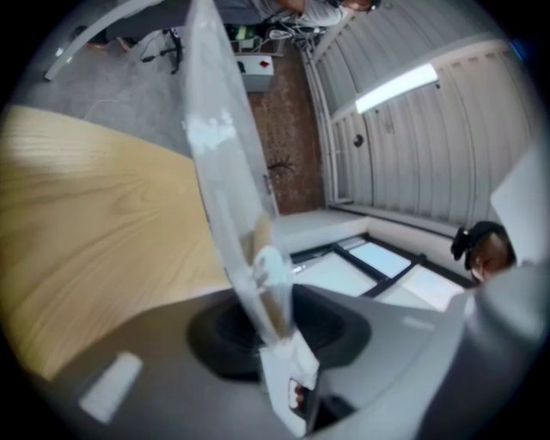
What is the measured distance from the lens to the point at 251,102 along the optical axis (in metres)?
2.02

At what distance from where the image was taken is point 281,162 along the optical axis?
225.6cm

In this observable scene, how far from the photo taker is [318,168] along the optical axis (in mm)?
2632

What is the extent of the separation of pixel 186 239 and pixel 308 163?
2.77 metres

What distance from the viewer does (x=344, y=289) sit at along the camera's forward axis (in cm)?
106.1

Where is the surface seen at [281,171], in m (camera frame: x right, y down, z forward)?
(0.106, -0.973, 2.466)

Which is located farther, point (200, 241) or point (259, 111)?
point (259, 111)

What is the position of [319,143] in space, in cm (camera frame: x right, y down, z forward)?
(94.6, -168.0, 251.5)

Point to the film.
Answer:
[219,173]

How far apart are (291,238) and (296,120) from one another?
7.998 ft

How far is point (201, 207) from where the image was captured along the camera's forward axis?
37.5cm

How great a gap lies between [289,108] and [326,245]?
2.77 m

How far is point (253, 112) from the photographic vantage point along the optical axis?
208.1 cm

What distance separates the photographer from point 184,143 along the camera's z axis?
1.60 m

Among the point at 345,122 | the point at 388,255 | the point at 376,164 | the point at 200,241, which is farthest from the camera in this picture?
the point at 345,122

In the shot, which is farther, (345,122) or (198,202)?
(345,122)

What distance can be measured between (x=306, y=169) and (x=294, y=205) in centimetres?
81.1

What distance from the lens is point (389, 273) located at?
1046mm
